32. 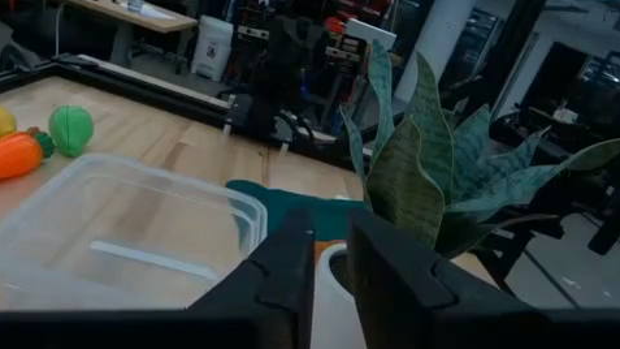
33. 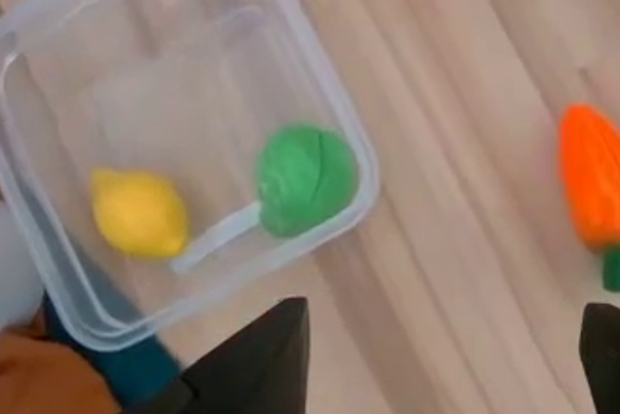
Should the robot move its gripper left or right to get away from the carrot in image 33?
Left
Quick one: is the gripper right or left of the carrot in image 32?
Right
